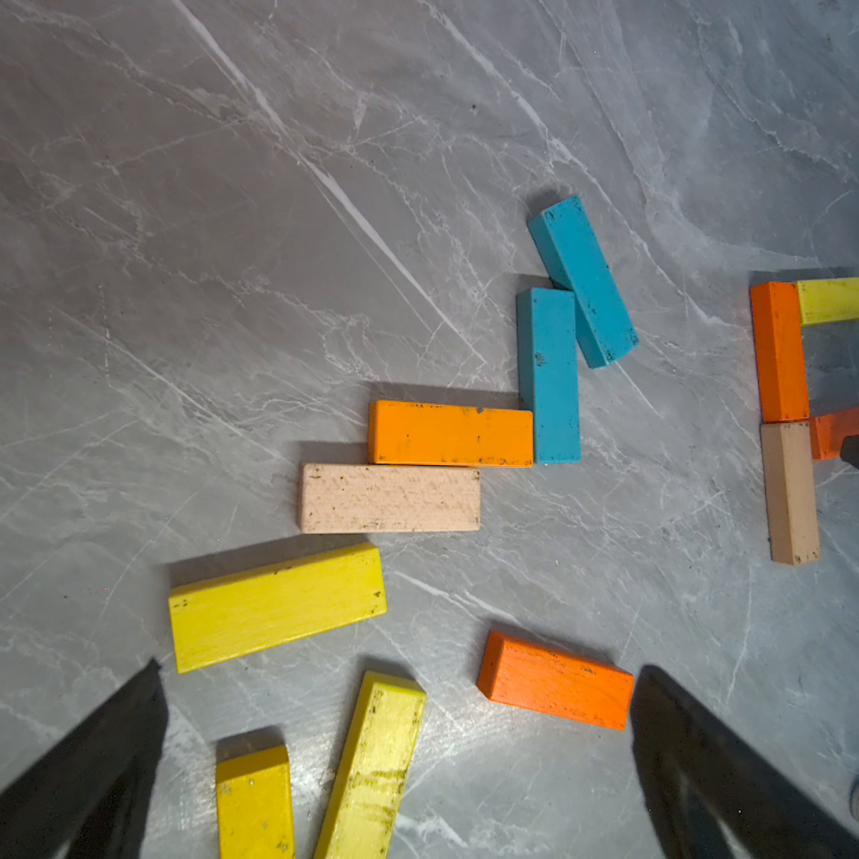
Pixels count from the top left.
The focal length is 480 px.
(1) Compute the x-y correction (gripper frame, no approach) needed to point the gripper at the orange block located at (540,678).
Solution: right: 7.0 centimeters and down: 13.1 centimeters
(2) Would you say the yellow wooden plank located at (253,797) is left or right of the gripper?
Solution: left
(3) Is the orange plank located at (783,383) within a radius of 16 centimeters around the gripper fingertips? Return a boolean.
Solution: false
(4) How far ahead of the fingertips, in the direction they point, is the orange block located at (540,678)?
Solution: 10.2 centimeters
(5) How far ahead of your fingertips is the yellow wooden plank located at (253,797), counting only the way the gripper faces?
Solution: 4.8 centimeters
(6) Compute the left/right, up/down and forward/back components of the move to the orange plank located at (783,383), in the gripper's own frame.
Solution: right: 25.7 centimeters, down: 3.6 centimeters and forward: 23.9 centimeters
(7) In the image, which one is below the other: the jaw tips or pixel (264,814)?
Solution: pixel (264,814)
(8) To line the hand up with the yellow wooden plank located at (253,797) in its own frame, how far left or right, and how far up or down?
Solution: left: 6.1 centimeters and down: 12.8 centimeters
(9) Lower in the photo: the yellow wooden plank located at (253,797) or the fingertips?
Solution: the yellow wooden plank located at (253,797)
